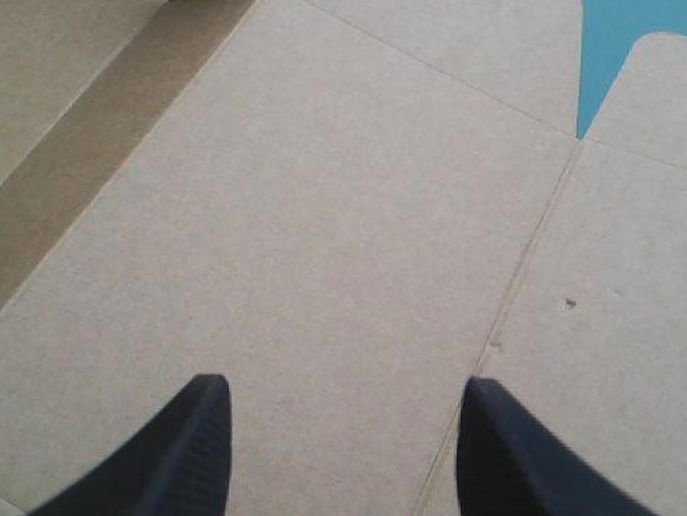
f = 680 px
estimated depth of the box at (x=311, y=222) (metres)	0.333
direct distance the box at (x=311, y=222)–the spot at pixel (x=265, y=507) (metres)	0.132
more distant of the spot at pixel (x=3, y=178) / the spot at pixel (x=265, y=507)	spot at pixel (x=3, y=178)
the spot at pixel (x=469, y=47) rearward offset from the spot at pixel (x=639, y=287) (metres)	0.080
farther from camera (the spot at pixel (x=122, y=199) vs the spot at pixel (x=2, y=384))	spot at pixel (x=122, y=199)
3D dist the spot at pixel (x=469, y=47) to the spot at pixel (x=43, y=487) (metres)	0.306
